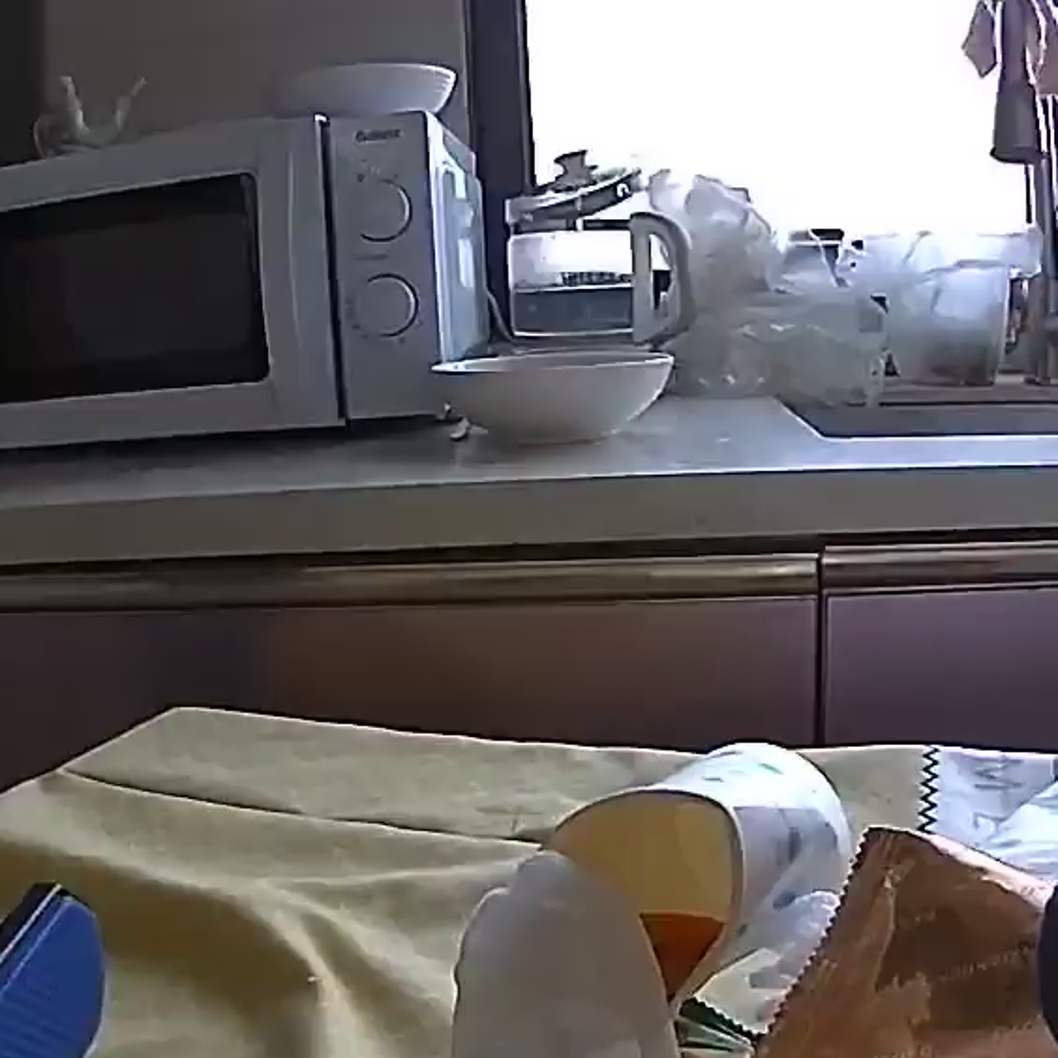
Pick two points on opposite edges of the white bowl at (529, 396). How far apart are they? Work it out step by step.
Actual size ≈ 15.2 cm
Edges: (453, 403), (660, 391)
Size in the image = √((660 - 453)² + (403 - 391)²) = 207 px
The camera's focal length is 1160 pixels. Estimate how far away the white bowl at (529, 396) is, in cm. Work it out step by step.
Distance from the camera = focal length × actual size / size in the image = 1160 × 15.2 / 207 = 85.2 cm
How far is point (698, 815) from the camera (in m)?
0.23
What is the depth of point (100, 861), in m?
0.37
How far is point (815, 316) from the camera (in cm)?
114.8
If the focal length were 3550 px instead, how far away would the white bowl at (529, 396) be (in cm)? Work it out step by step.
Distance from the camera = focal length × actual size / size in the image = 3550 × 15.2 / 207 = 260.7 cm
